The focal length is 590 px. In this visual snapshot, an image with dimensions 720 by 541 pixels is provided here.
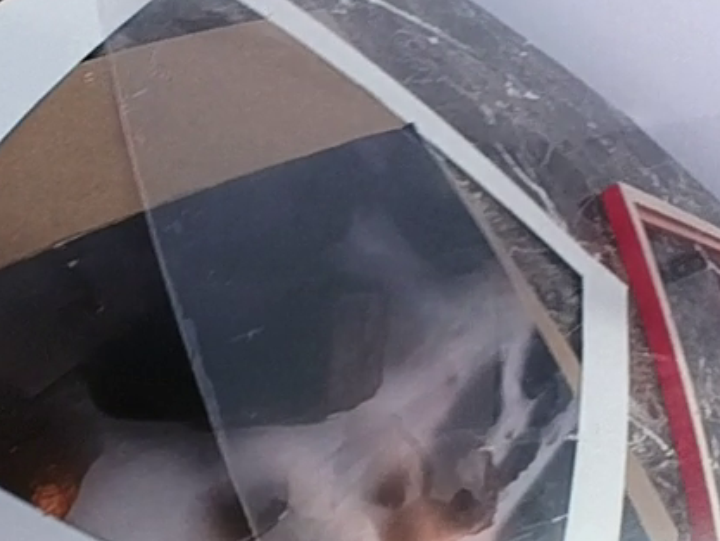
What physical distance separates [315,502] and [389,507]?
1.33 inches

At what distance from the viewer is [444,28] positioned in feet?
1.338

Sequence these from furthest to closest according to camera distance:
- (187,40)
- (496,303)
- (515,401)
(496,303) → (515,401) → (187,40)

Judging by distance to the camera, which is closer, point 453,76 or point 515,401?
point 515,401

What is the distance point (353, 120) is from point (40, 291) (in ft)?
0.596

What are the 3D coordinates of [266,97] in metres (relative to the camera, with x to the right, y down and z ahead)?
(-0.044, -0.082, 0.271)

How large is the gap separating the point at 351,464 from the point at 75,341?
0.361ft

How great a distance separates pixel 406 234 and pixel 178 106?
4.81 inches

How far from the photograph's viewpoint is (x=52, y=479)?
15.2 cm

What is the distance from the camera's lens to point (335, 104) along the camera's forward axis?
29.8 centimetres

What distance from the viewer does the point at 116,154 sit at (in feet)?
0.697

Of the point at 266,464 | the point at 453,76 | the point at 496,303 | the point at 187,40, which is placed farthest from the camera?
the point at 453,76

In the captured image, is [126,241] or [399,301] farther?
[399,301]

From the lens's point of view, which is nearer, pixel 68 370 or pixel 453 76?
pixel 68 370

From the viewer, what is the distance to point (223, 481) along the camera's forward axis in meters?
0.185

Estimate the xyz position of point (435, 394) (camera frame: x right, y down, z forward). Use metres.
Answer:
(0.033, 0.054, 0.255)

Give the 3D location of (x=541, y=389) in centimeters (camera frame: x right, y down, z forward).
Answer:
(9.6, 6.2, 29.8)

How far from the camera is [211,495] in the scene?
18.0 centimetres

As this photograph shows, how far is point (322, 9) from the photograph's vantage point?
1.082 ft

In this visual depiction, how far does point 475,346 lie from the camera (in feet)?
0.925

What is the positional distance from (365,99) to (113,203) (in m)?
0.159

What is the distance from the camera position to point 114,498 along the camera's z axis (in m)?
0.162

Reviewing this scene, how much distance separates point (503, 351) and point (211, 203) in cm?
16.1
